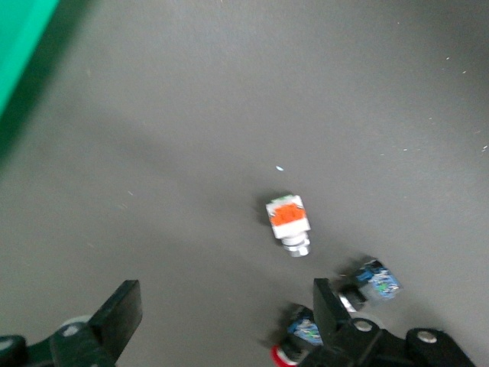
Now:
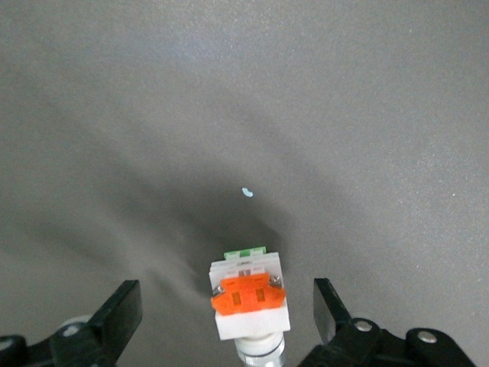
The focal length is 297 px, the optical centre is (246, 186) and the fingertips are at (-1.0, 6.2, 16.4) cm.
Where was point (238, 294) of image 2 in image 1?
[282, 215]
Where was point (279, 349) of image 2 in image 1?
[305, 242]
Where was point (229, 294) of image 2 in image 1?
[278, 215]
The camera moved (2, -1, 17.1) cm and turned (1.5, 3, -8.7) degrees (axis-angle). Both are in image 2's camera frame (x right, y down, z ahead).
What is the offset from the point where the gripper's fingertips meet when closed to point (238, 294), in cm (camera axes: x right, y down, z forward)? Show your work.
Same point in image 1: (282, 215)
Lens distortion: small
Without the rotation = (282, 215) rotated by (-1.5, -3, 8.7) degrees = (261, 227)
Parallax in y = 227 - 294 = -67 px
Pixels from centre = 227 - 186 = 41 px
Depth = (focal length * move down - pixels from centre * move ahead) / parallax = (297 * (-1) - 41 * 17.1) / (-67) = (-297 - 701.1) / (-67) = -998.1 / (-67) = 14.9 cm
Right of the camera = (x - centre x) * depth / focal length = (238 - 246) * 14.9 / 297 = -0.4 cm
Down from the camera = (y - centre y) * depth / focal length = (294 - 186) * 14.9 / 297 = 5.4 cm
Offset = (right, down, depth) - fingertips = (-0.4, 5.4, 14.9) - (-1.0, 6.2, 16.4) = (0.6, -0.8, -1.5) cm
Between the fingers? yes
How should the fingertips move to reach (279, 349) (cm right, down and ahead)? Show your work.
Same point in image 1: (305, 242)
Lens distortion: small
Without the rotation = (305, 242) rotated by (-1.5, -3, 8.7) degrees = (280, 257)
Parallax in y = 257 - 349 = -92 px
Pixels from centre = 257 - 186 = 71 px
Depth = (focal length * move down - pixels from centre * move ahead) / parallax = (297 * (-1) - 71 * 17.1) / (-92) = (-297 - 1214.1) / (-92) = -1511.1 / (-92) = 16.4 cm
Right of the camera = (x - centre x) * depth / focal length = (279 - 246) * 16.4 / 297 = 1.8 cm
Down from the camera = (y - centre y) * depth / focal length = (349 - 186) * 16.4 / 297 = 9.0 cm
Offset = (right, down, depth) - fingertips = (1.8, 9.0, 16.4) - (-1.0, 6.2, 16.4) = (2.8, 2.8, 0.0) cm
Between the fingers? no
